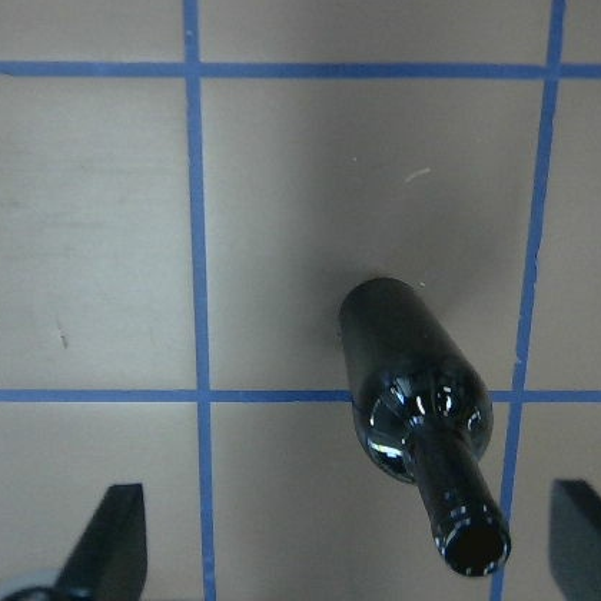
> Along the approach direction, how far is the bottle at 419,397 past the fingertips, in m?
0.162 m
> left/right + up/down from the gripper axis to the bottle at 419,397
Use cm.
5.0 cm to the right / 2.7 cm down
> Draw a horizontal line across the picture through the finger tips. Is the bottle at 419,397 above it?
yes
